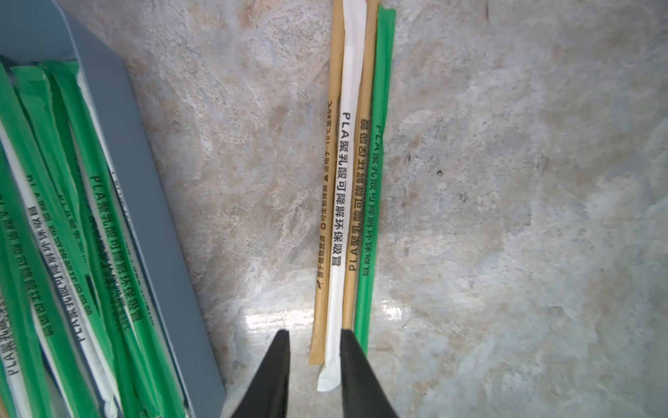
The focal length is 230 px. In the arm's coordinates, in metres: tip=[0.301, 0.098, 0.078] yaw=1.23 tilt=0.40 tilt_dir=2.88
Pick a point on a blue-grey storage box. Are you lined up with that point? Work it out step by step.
Blue-grey storage box: at (47, 22)
Where the gripper would land: (329, 284)
Gap right in the picture ≈ -0.148 m
Gap up in the picture ≈ 0.139 m
Picture right, in the arm's axes = (cos(yaw), sin(yaw)) = (cos(1.23), sin(1.23)) = (0.334, 0.942)
Picture up, in the arm's axes = (-sin(yaw), cos(yaw)) = (-0.942, 0.334)
Move = gap right * picture right + gap up * picture up = -0.148 * (0.334, 0.942) + 0.139 * (-0.942, 0.334) = (-0.180, -0.093) m
Target = tip + move = (0.301, 0.098) + (-0.180, -0.093) = (0.121, 0.005) m
Length of the move = sqrt((-0.180)^2 + (-0.093)^2) = 0.203 m
Lined up (within 0.02 m)? 0.203 >= 0.02, so no
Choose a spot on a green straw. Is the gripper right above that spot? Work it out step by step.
Green straw: at (386, 13)
Where the gripper would land: (329, 284)
Gap right in the picture ≈ 0.034 m
Gap up in the picture ≈ 0.159 m
Picture right, in the arm's axes = (cos(yaw), sin(yaw)) = (cos(1.23), sin(1.23)) = (0.334, 0.942)
Picture up, in the arm's axes = (-sin(yaw), cos(yaw)) = (-0.942, 0.334)
Move = gap right * picture right + gap up * picture up = 0.034 * (0.334, 0.942) + 0.159 * (-0.942, 0.334) = (-0.138, 0.085) m
Target = tip + move = (0.301, 0.098) + (-0.138, 0.085) = (0.163, 0.183) m
Length of the move = sqrt((-0.138)^2 + 0.085^2) = 0.162 m
Lined up (within 0.02 m)? 0.162 >= 0.02, so no
